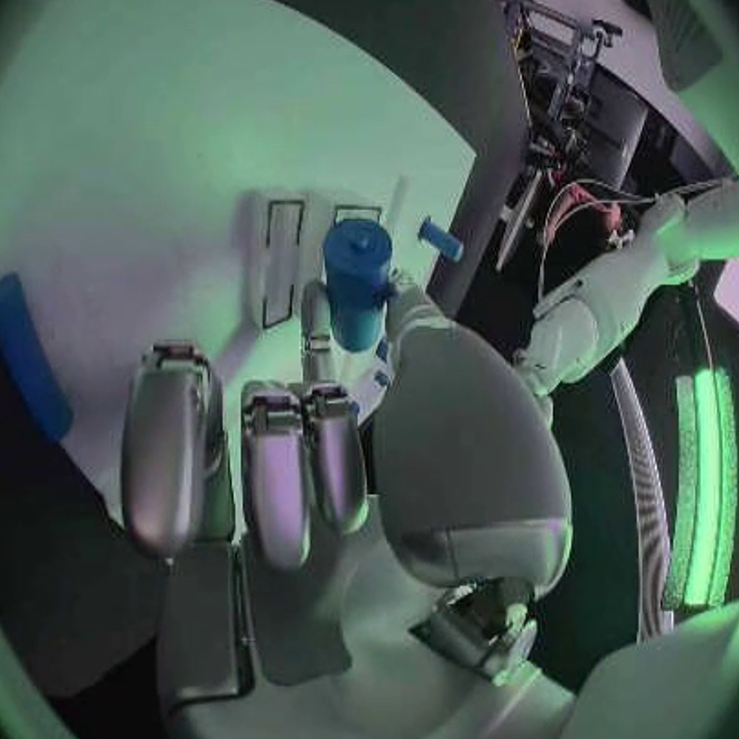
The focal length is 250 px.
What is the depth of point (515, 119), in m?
0.304
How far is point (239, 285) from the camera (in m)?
0.110
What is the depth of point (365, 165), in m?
0.131
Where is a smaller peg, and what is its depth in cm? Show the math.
Pixel: (440, 243)
Edges: (420, 225), (461, 256)
Size in the image = sqrt((461 - 420)^2 + (256 - 225)^2) = 51 px
Real size: about 4.4 cm
Depth = focal length * real size / size in the image = 250 * 4.4 / 51 = 21.6 cm
